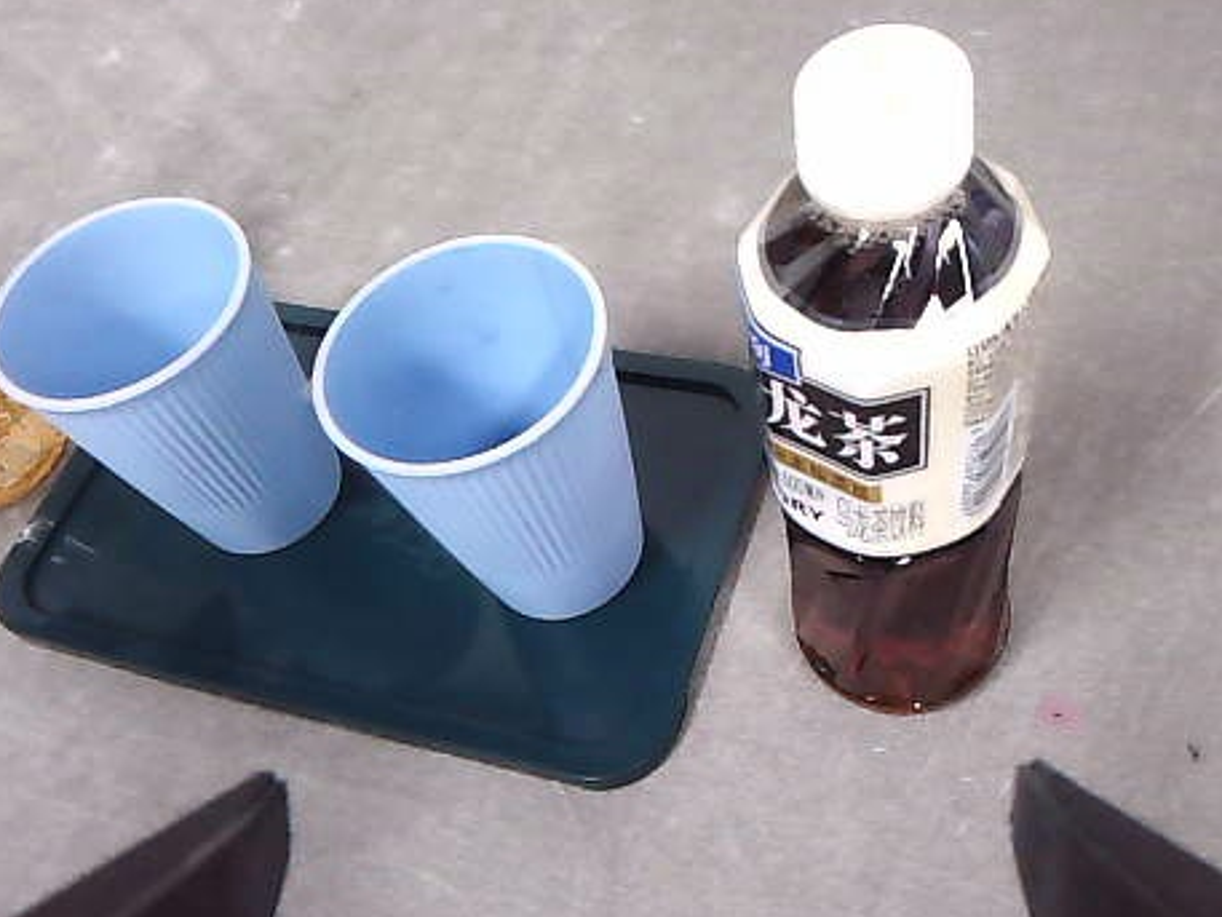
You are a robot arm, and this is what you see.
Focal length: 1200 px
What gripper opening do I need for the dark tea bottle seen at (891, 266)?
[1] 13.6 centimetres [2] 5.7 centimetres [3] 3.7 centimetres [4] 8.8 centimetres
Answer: 2
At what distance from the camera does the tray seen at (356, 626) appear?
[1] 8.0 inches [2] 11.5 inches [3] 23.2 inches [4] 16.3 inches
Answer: 4
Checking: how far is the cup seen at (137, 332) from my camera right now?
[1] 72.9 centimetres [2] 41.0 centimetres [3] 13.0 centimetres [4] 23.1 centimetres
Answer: 2
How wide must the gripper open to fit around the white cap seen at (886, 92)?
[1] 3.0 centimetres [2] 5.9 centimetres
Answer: 1
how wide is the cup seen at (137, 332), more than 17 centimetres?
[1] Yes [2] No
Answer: 2
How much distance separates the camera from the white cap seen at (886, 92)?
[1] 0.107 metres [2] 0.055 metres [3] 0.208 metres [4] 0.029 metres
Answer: 3
